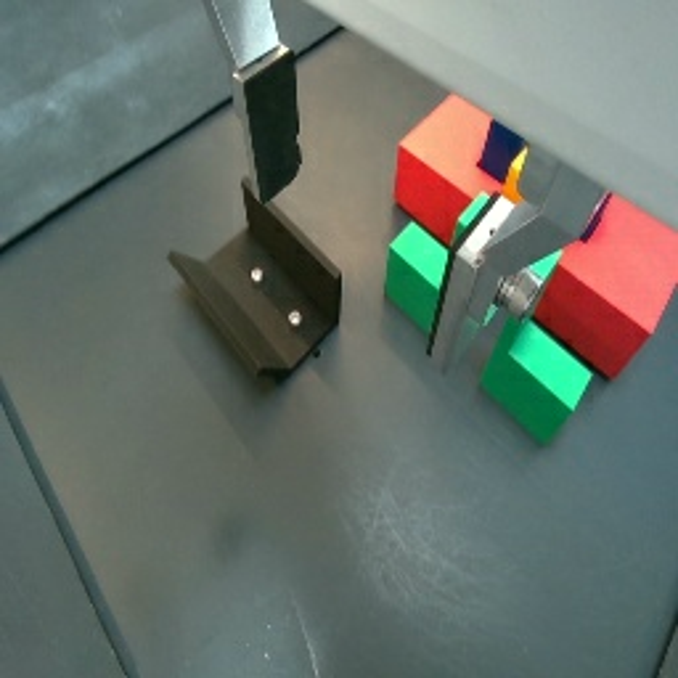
quick q: the fixture at column 260, row 292 under 300 millimetres from the cam? no
how far is it the red board at column 446, row 160 to the fixture at column 260, row 292
Say it as you would aloud. one hundred eighty-seven millimetres
Given the red board at column 446, row 160 and the point at column 531, row 369, return the one closer to the camera. the point at column 531, row 369
